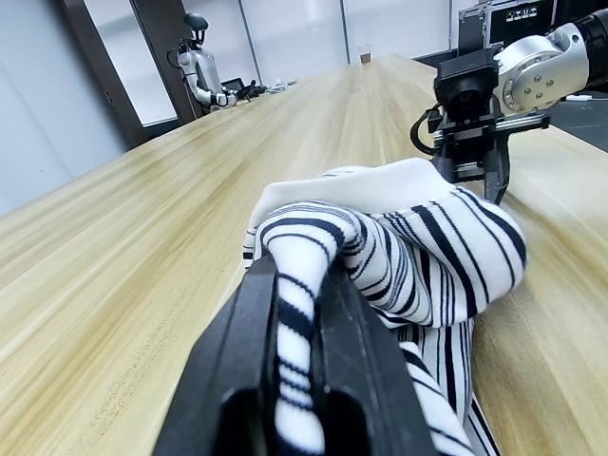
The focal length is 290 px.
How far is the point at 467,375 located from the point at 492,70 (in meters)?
0.206

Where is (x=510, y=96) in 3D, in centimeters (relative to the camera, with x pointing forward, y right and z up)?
(28.0, 19.8, 14.4)

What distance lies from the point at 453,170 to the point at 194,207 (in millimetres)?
371

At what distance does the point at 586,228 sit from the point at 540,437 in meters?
0.186

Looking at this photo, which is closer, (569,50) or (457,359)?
(457,359)

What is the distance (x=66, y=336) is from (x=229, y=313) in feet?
0.964

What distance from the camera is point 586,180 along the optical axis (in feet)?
0.933

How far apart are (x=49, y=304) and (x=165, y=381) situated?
0.710 ft

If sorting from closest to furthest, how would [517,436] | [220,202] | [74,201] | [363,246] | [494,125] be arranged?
[363,246]
[517,436]
[494,125]
[220,202]
[74,201]

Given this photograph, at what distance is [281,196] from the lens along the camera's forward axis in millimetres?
111

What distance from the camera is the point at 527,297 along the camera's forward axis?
7.47 inches

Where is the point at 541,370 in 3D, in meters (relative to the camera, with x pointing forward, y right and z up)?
(0.152, 0.124, -0.067)

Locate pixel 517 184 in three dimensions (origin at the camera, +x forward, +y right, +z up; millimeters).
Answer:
(307, 223, 63)

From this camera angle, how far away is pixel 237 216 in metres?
0.397

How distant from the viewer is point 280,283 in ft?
0.225

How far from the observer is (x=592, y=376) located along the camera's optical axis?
143mm

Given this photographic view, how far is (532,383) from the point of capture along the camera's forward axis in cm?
14.8

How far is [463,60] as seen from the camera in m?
0.219

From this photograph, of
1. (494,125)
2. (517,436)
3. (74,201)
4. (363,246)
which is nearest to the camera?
(363,246)

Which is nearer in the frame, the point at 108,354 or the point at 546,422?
the point at 546,422

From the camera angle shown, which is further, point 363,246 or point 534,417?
point 534,417

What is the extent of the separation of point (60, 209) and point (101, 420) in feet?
2.006

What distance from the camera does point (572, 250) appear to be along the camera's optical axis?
0.709ft
